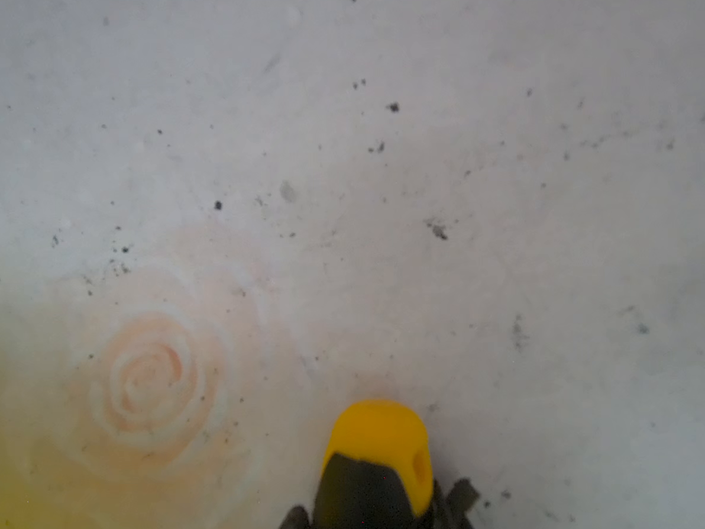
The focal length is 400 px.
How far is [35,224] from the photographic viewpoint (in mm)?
122

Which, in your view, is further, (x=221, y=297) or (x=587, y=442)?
(x=221, y=297)

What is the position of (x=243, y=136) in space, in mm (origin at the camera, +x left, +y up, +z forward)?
(29, 31, 111)

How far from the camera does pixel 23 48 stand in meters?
0.128

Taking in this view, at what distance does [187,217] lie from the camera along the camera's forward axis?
0.370 ft

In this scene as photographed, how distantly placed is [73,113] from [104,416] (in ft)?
0.267

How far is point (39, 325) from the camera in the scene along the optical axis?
0.120m

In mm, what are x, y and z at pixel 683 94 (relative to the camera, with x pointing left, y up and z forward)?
(-76, 36, 90)

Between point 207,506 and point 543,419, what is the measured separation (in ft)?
0.295

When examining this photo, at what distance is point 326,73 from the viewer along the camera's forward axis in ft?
0.354

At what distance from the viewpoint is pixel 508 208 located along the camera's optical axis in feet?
0.314

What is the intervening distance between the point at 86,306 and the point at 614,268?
140mm

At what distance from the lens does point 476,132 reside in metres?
0.099

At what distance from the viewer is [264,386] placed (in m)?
0.105

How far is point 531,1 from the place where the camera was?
98 millimetres

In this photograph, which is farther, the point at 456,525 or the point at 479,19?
the point at 479,19

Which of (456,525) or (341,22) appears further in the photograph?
(341,22)

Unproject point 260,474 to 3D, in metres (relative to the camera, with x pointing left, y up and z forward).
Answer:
(0.024, -0.052, 0.103)

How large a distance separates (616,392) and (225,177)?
110mm

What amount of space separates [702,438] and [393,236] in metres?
0.083

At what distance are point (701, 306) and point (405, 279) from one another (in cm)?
6.7
